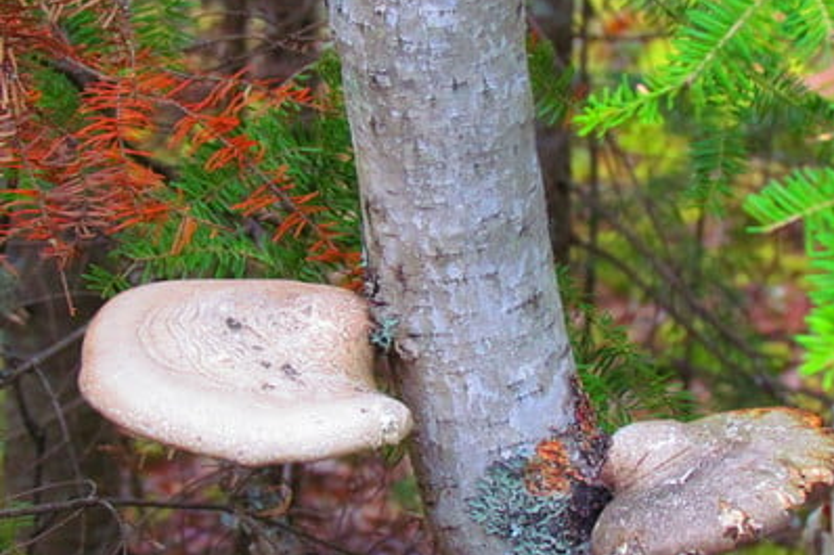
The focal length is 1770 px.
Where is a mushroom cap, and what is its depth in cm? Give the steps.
Position in the image: (239, 369)
Edge pixels: (84, 348), (407, 411)
Apparent size = √((407 − 84)² + (411 − 348)²) = 329 px
Real size ≈ 16.0 cm
Distance = focal length × real size / apparent size = 1770 × 16.0 / 329 = 86.1 cm
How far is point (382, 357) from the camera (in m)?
0.923
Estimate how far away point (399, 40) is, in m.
0.828
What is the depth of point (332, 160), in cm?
105.8
